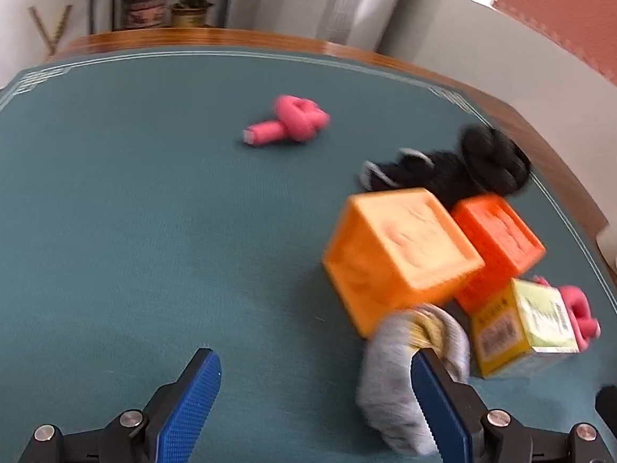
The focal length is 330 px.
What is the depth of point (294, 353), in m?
0.154
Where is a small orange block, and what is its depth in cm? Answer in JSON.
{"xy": [396, 250], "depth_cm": 14.1}
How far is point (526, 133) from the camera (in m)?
0.523
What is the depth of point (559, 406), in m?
0.170
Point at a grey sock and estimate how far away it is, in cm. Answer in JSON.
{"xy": [388, 401], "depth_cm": 12.1}
